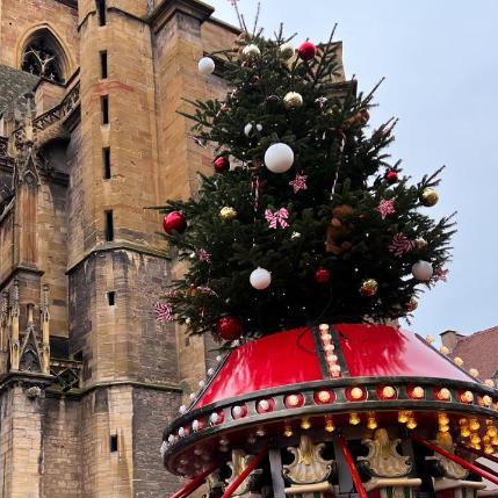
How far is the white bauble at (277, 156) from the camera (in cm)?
616.8
